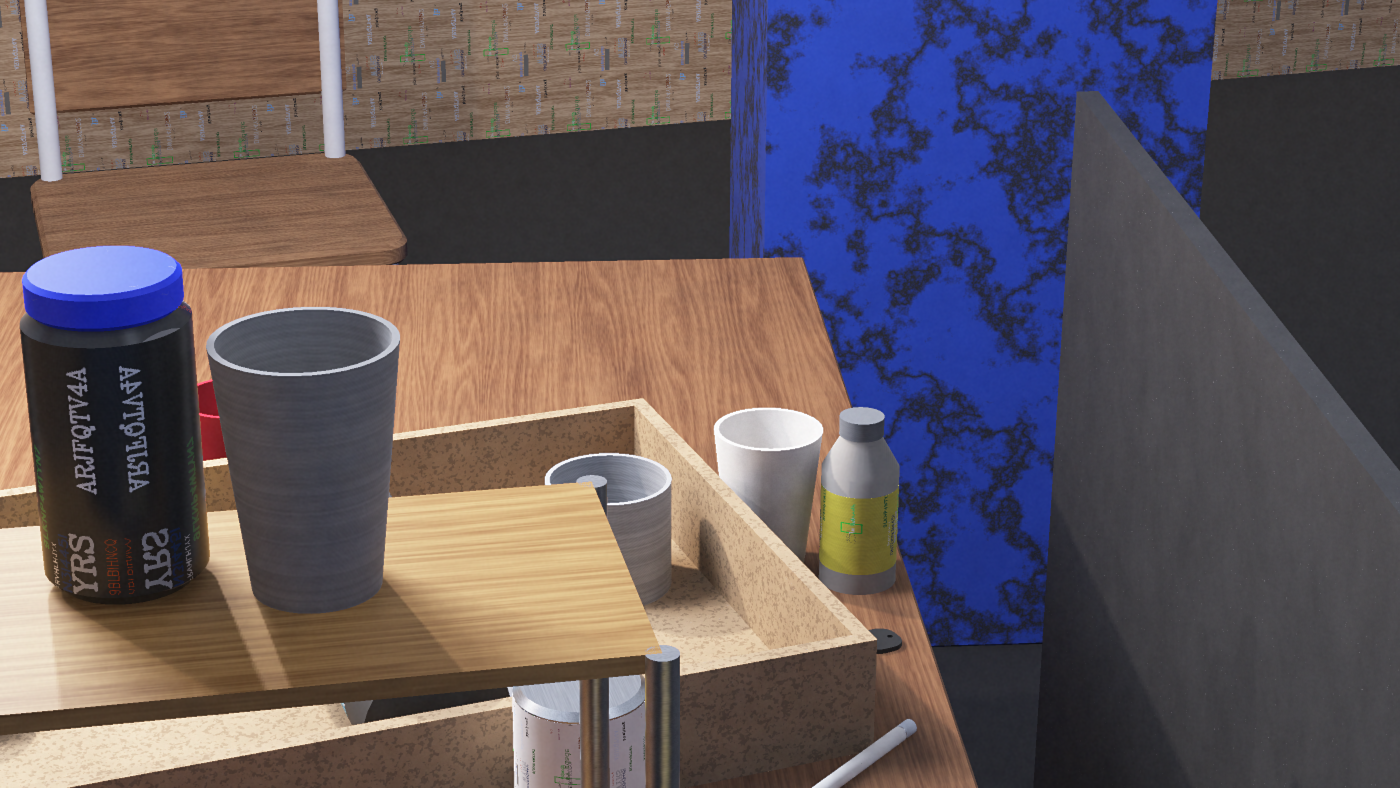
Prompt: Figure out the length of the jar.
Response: 142 mm

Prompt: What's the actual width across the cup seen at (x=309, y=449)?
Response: 63 mm

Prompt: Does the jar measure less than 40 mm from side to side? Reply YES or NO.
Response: NO

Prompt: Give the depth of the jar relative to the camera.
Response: 997 mm

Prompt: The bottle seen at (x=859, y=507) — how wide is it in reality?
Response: 51 mm

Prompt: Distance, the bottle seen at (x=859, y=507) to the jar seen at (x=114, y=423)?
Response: 799 mm

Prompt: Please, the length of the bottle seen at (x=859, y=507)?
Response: 128 mm

